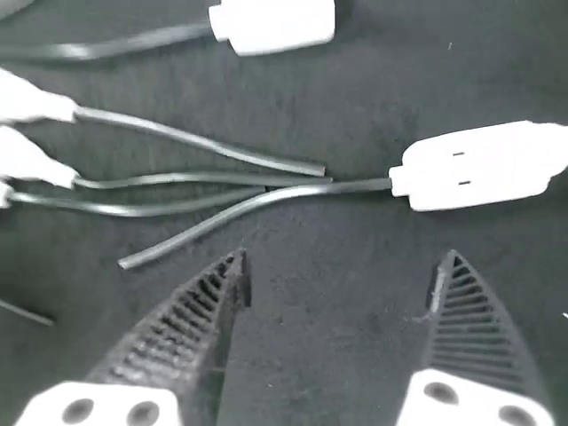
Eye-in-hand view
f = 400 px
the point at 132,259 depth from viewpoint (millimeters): 195
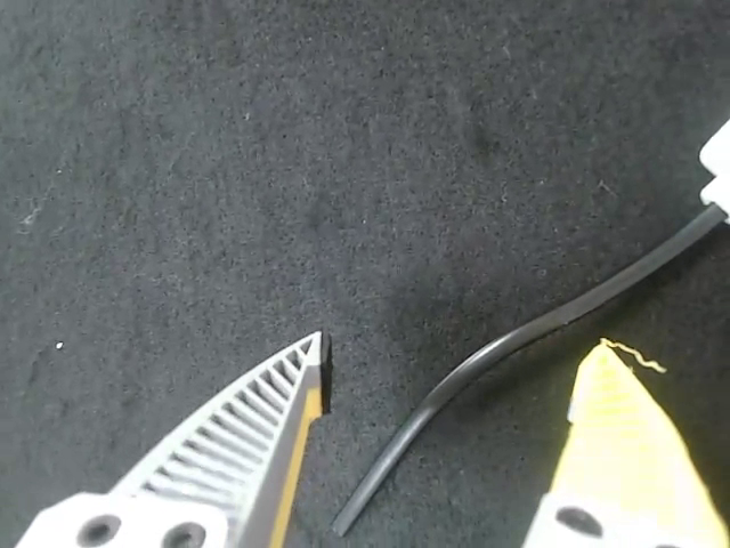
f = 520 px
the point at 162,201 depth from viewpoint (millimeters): 179
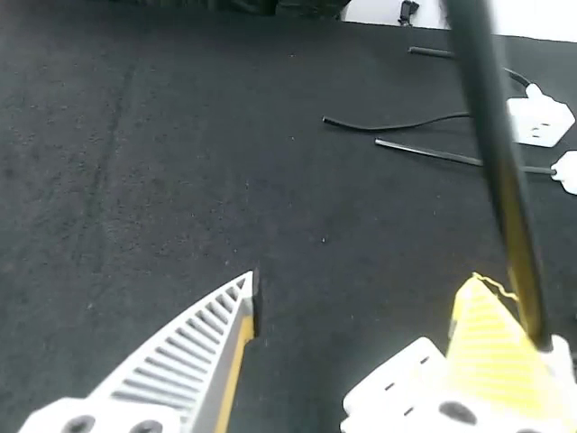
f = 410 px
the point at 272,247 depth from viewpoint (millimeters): 239
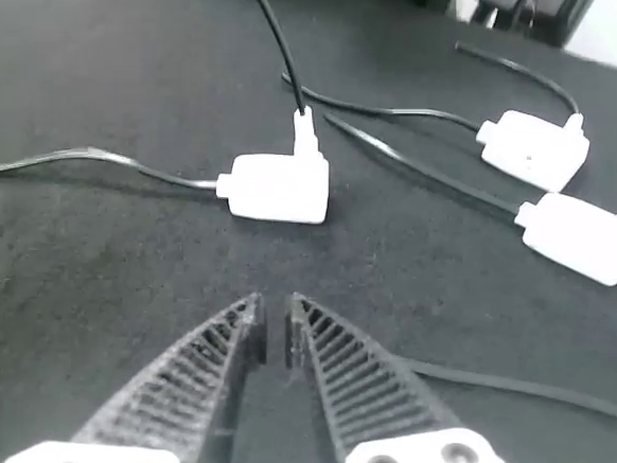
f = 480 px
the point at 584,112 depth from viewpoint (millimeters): 302
